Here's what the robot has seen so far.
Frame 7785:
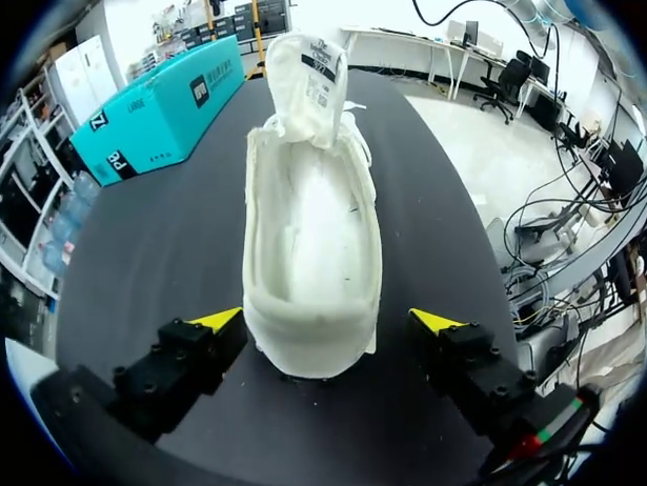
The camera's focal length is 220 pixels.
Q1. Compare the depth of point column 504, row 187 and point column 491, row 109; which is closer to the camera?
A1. Point column 504, row 187

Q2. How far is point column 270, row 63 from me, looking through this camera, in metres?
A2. 0.11 m

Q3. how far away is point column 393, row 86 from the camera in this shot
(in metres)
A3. 0.42 m

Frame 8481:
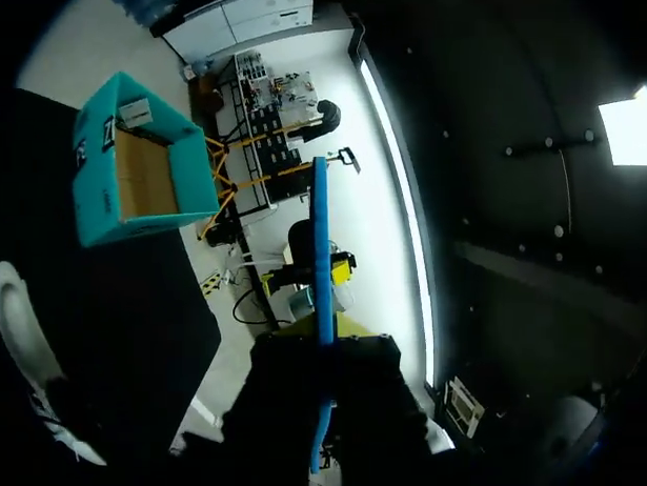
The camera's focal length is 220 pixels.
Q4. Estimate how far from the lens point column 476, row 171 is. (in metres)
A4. 2.31 m

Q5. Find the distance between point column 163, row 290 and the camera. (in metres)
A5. 0.44 m

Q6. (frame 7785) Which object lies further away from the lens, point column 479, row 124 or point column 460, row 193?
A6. Point column 479, row 124

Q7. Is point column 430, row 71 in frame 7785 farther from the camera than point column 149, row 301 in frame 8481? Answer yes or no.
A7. Yes

